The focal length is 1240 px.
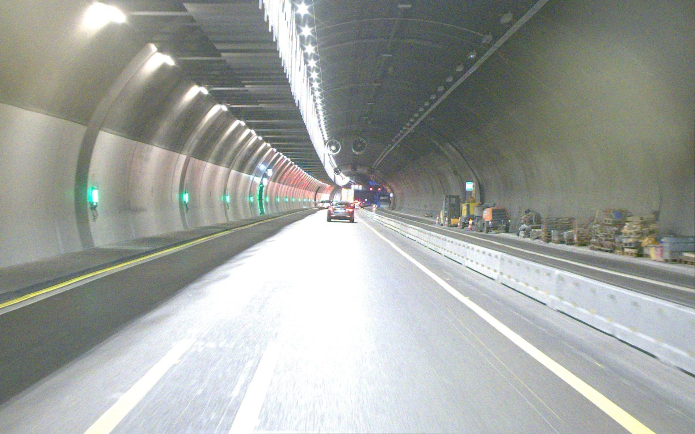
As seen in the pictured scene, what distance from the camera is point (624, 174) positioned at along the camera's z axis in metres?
46.6

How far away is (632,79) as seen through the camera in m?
38.0

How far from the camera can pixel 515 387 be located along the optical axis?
399 inches

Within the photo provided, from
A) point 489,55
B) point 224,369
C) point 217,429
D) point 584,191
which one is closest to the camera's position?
point 217,429

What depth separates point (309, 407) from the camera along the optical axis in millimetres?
9072

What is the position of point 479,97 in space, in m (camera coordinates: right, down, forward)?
(6.95, -5.93, 64.18)

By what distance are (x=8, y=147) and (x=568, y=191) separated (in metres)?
39.9

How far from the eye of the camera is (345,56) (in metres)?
55.2

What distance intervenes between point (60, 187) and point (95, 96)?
223 centimetres

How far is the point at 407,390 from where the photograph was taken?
9.95 metres

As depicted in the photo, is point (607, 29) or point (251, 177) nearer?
point (607, 29)

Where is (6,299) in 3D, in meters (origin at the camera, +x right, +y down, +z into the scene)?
(-4.64, 1.18, 16.99)

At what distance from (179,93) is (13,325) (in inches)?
942

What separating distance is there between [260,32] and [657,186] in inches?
750

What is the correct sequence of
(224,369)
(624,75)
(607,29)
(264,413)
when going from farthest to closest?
(624,75), (607,29), (224,369), (264,413)

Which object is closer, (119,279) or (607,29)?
(119,279)

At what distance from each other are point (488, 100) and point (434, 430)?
55640 mm

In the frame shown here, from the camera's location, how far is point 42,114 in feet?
80.4

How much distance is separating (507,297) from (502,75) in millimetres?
34502

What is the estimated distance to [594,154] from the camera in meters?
51.1

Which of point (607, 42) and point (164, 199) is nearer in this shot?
point (607, 42)

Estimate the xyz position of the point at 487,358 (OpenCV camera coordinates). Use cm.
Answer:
(137, 140, 1195)

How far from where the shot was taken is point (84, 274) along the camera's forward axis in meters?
22.1
